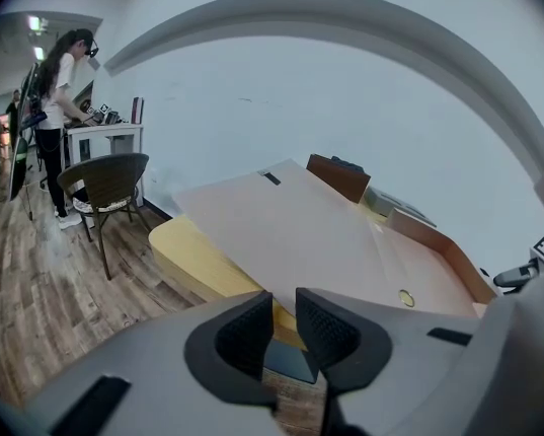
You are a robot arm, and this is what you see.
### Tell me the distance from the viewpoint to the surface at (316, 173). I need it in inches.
18.1

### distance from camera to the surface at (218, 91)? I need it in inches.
25.6

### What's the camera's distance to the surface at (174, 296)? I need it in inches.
33.3

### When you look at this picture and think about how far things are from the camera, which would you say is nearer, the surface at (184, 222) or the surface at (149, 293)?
surface at (184, 222)

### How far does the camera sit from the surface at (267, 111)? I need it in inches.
23.9

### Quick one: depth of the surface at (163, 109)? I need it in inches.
32.4

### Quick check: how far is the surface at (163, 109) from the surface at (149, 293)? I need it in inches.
49.2

